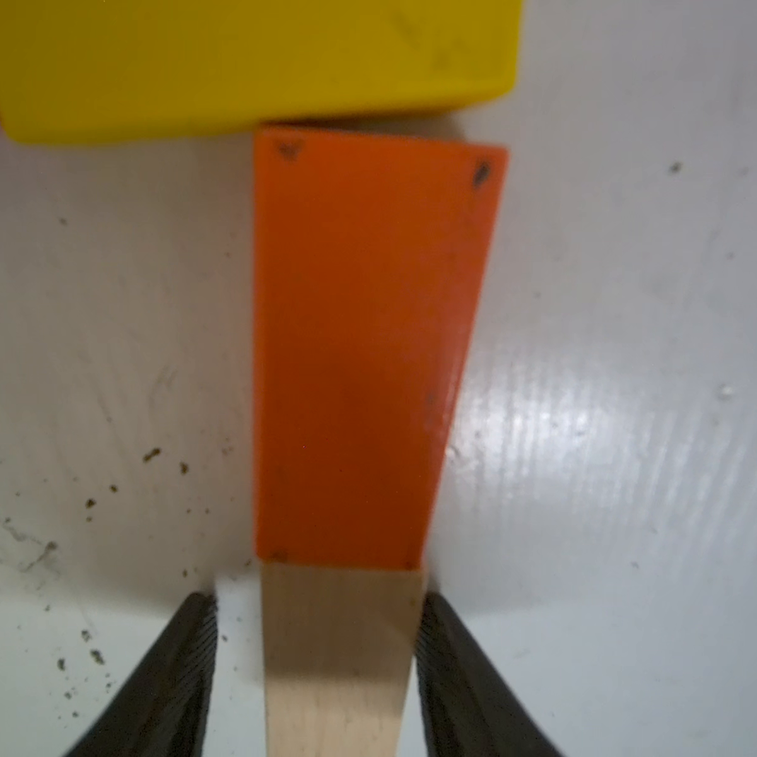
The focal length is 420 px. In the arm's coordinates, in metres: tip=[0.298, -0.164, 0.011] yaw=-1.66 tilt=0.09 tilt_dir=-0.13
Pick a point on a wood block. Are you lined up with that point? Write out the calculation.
Wood block: pixel (335, 656)
Going straight down, the gripper lands at: (317, 614)
Error right in the picture ≈ 0.003 m
Error up in the picture ≈ 0.007 m (measured in the arm's xy plane; from this camera angle, the point appears below the landing spot)
Picture right, in the arm's axes = (cos(yaw), sin(yaw)) = (cos(-1.66), sin(-1.66)) = (-0.089, -0.996)
Picture up, in the arm's axes = (-sin(yaw), cos(yaw)) = (0.996, -0.089)
Move = error right × picture right + error up × picture up = 0.003 × (-0.089, -0.996) + 0.007 × (0.996, -0.089) = (0.007, -0.004) m
New position = tip + move = (0.298, -0.164) + (0.007, -0.004) = (0.305, -0.168) m
Length of the move = √(0.007² + (-0.004)²) = 0.008 m
Lined up (within 0.02 m)? 0.008 < 0.02, so yes
